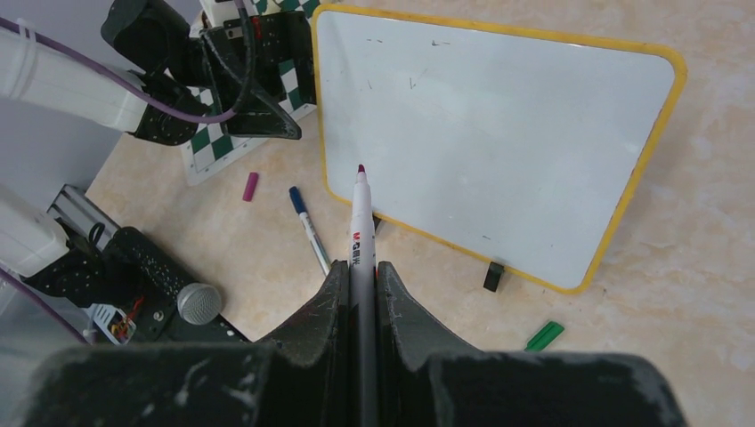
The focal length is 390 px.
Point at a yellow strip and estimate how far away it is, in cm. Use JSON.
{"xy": [620, 44], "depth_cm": 23.7}
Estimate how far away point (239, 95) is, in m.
0.379
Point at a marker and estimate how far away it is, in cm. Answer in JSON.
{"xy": [297, 200], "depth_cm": 50.2}
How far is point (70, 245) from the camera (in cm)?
44.7
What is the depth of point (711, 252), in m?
0.333
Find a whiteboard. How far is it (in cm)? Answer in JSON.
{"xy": [491, 120], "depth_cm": 30.9}
